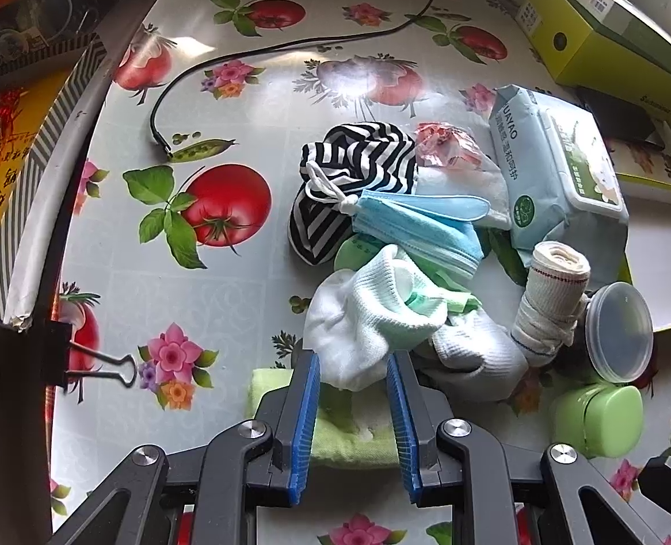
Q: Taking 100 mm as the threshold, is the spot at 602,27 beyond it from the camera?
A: yes
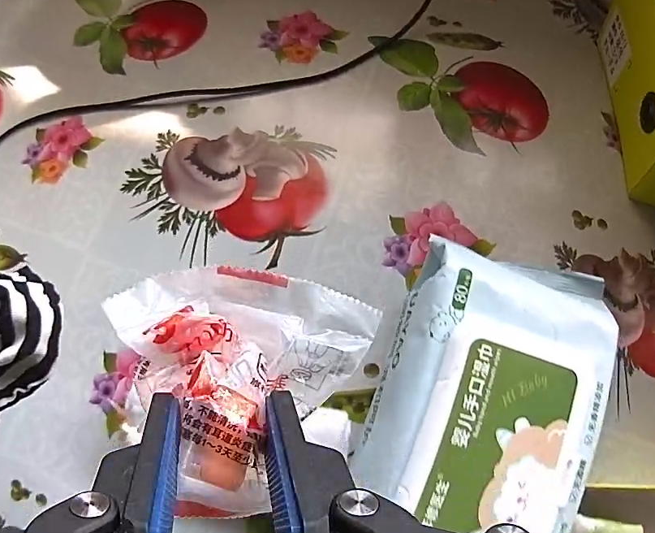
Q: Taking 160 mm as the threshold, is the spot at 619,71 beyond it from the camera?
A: yes
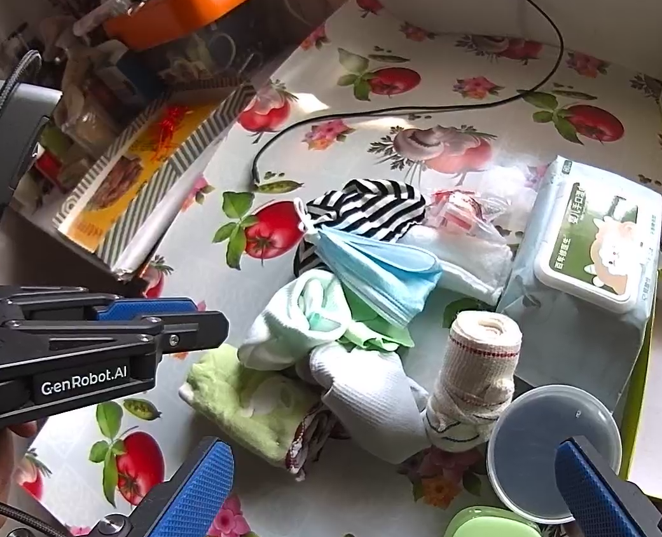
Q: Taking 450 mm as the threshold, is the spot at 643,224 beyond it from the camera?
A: no
